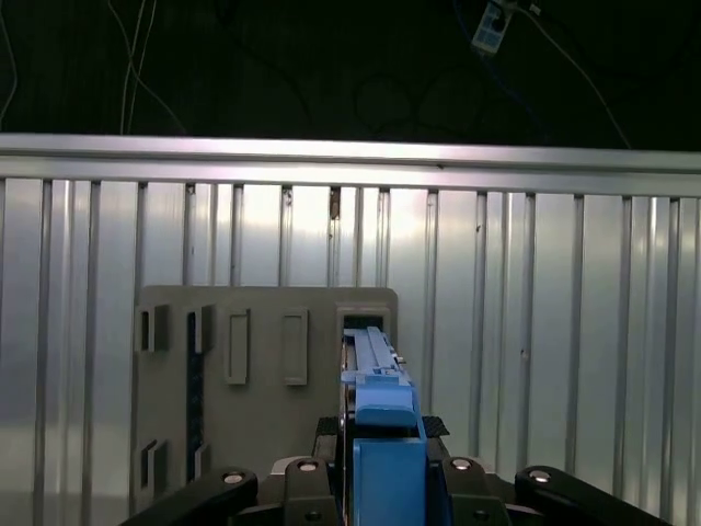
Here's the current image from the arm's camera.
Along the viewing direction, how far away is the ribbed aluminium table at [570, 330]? 35.3 centimetres
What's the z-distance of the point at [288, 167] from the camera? 35.6 centimetres
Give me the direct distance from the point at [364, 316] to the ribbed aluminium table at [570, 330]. 17.7 centimetres
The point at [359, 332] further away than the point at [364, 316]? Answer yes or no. no
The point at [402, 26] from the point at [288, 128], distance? 41.6 centimetres
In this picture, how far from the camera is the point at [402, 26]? 117.4 centimetres
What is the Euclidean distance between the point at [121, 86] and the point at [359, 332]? 127.5 centimetres
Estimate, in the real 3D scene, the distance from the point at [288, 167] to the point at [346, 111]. 89.5 centimetres
